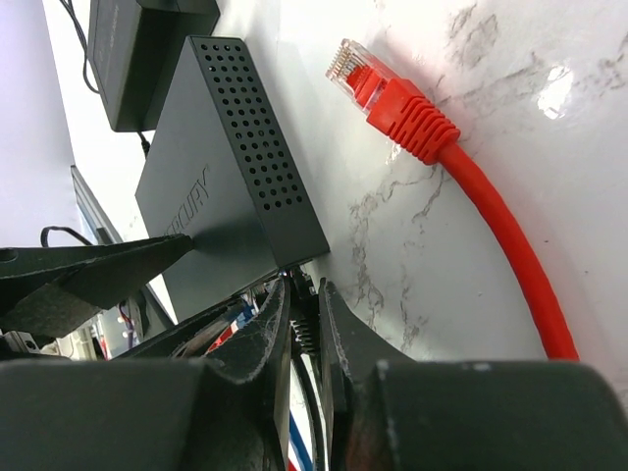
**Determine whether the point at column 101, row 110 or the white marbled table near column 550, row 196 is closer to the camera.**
the white marbled table near column 550, row 196

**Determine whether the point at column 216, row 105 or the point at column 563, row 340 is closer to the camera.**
the point at column 563, row 340

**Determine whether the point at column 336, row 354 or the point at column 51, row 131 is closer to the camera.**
the point at column 336, row 354

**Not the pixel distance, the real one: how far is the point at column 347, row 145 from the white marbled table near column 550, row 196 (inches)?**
about 2.6 in

